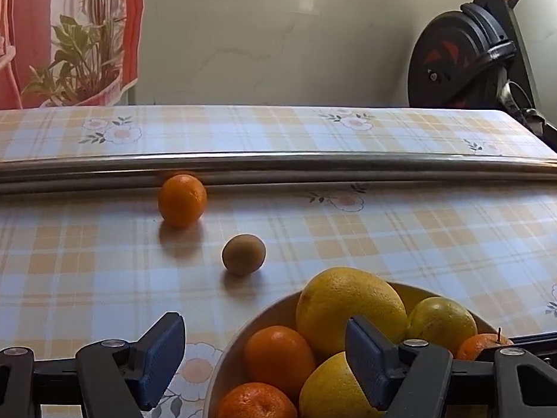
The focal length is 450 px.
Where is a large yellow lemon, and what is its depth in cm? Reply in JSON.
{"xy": [338, 294], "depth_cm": 22.3}
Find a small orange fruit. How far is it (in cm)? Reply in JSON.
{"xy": [256, 415], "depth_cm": 18.2}
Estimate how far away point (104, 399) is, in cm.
7.4
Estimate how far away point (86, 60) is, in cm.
95.0
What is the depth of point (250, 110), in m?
0.506
